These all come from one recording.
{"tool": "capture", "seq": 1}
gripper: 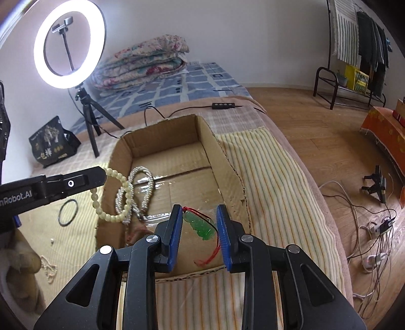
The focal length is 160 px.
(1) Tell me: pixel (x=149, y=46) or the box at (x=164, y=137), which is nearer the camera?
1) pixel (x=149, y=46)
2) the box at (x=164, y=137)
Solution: 2)
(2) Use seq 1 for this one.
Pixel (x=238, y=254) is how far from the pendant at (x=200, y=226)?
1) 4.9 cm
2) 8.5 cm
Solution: 2)
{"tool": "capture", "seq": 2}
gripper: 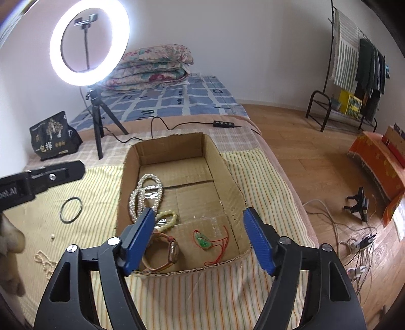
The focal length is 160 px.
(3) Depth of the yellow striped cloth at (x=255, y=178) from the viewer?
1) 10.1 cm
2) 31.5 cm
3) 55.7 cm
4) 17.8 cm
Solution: 2)
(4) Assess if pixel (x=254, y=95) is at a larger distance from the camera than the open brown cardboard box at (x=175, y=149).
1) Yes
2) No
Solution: 1)
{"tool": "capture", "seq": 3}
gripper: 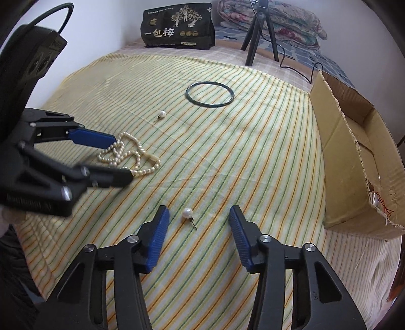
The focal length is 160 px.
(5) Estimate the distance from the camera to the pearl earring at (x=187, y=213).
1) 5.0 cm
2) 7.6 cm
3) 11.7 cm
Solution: 3)
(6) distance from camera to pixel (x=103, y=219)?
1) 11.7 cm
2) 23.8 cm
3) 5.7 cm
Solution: 1)
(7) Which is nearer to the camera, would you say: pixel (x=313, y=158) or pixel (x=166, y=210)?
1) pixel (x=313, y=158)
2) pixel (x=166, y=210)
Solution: 2)
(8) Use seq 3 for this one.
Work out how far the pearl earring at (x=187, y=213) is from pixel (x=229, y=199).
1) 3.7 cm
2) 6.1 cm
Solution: 1)
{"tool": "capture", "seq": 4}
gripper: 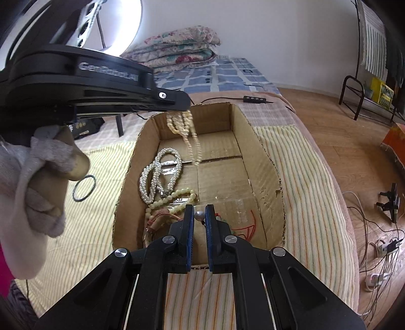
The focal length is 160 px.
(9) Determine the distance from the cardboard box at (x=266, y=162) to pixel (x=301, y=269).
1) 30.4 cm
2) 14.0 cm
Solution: 2)
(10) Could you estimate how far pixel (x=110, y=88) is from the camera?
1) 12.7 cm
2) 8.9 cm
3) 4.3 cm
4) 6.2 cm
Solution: 4)
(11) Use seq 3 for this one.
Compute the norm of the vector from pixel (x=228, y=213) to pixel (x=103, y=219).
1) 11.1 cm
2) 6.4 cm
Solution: 1)
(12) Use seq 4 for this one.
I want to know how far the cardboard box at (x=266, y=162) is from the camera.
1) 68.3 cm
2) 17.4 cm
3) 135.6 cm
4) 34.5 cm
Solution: 2)
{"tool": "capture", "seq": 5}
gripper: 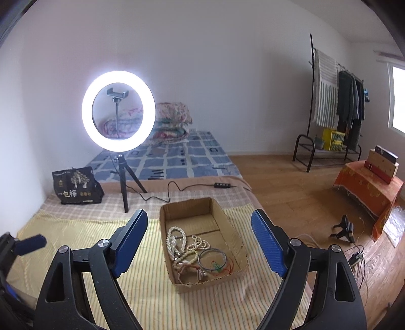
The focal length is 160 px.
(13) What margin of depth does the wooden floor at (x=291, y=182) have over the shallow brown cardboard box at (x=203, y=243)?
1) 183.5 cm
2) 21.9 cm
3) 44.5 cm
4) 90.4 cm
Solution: 4)
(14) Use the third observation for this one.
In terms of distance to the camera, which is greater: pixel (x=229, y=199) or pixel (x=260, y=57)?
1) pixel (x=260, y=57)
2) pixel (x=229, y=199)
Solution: 1)
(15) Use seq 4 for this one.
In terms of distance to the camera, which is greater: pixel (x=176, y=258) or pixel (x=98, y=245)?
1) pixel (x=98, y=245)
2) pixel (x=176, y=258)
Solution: 1)
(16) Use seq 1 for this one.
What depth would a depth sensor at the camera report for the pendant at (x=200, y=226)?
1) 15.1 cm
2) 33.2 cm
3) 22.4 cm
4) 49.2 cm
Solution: 1)
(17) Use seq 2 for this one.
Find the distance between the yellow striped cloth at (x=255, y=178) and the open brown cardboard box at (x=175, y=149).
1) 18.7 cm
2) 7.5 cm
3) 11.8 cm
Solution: 1)
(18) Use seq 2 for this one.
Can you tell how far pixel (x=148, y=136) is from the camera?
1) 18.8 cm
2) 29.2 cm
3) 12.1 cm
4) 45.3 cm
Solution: 4)
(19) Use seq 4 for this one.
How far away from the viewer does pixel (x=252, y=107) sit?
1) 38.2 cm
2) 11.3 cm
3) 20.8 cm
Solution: 1)
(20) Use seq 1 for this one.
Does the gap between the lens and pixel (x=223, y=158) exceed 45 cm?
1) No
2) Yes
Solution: 1)
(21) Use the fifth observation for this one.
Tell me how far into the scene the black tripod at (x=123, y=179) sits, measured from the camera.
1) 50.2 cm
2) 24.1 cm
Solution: 1)
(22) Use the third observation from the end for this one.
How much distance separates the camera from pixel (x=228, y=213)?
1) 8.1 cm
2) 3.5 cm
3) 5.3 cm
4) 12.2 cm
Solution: 4)
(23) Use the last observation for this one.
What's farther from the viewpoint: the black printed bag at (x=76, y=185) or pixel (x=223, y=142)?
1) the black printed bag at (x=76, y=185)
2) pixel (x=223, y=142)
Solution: 2)
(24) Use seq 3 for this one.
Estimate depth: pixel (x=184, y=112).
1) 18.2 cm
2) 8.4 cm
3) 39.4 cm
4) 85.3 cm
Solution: 1)
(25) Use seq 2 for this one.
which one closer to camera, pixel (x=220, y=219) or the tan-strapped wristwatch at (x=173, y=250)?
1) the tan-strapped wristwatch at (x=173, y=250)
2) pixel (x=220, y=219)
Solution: 1)
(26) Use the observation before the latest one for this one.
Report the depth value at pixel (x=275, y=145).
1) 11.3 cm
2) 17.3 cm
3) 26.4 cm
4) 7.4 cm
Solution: 3)
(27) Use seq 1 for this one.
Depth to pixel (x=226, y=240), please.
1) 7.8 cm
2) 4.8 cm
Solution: 1)
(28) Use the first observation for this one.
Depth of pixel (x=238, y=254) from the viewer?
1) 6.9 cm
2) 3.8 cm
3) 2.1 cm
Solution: 1)
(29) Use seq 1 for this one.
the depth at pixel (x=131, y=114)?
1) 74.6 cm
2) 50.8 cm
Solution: 2)
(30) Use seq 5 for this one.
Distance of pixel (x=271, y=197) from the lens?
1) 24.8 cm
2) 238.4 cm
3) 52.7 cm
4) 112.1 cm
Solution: 4)
